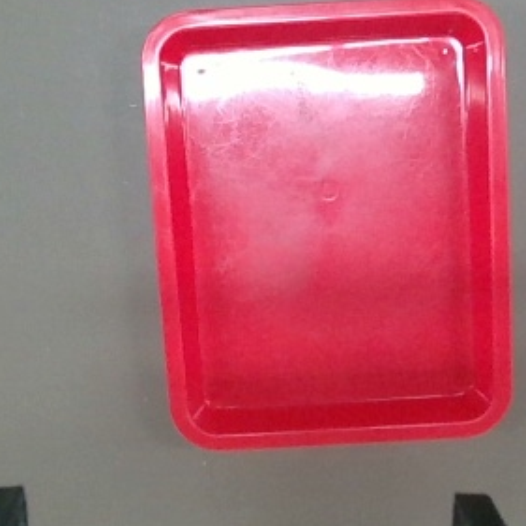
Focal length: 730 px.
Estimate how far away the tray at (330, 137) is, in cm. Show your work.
Physical size ≈ 32.7 cm
Edge pixels: (319, 5), (347, 442)
Size in the image = √((347 - 319)² + (442 - 5)²) = 438 px
Distance from the camera = focal length × physical size / size in the image = 730 × 32.7 / 438 = 54.5 cm
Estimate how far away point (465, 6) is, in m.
0.52
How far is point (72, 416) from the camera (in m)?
0.59
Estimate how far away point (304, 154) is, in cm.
55.9
